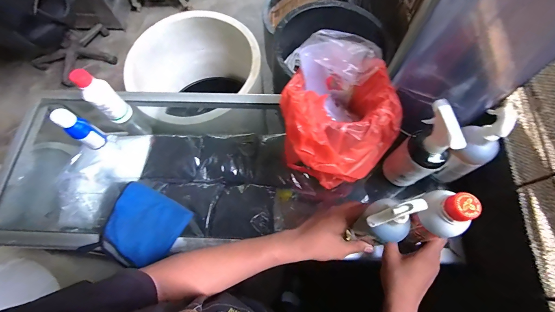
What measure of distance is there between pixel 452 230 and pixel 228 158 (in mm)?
575

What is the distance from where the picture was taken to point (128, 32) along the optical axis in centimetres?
210.1

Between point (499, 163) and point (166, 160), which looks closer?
point (499, 163)

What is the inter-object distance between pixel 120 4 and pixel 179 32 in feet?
4.656

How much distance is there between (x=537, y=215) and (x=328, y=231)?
0.301 meters

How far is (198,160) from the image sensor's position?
79.5 cm

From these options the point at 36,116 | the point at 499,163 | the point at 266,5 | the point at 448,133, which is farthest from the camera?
the point at 266,5

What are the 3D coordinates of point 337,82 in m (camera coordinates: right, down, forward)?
(0.120, -0.147, 0.524)

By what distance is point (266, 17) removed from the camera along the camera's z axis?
1413 mm

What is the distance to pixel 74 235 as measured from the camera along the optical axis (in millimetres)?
541

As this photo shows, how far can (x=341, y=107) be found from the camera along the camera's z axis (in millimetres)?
585

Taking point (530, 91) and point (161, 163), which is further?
point (161, 163)

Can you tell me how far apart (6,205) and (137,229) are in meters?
0.839

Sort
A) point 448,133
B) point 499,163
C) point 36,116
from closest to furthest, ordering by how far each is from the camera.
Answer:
point 448,133 → point 499,163 → point 36,116

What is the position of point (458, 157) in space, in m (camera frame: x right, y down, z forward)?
(0.300, 0.002, 0.436)

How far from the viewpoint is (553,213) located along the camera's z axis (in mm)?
348

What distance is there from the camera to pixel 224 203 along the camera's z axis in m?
0.729

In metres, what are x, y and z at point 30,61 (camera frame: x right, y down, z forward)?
(-1.750, -0.670, 1.860)

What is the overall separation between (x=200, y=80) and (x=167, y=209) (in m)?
0.909

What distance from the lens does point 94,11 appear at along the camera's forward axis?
1799 mm

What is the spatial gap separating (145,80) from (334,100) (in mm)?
835

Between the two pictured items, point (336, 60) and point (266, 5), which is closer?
point (336, 60)

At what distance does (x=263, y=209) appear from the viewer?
0.732 metres
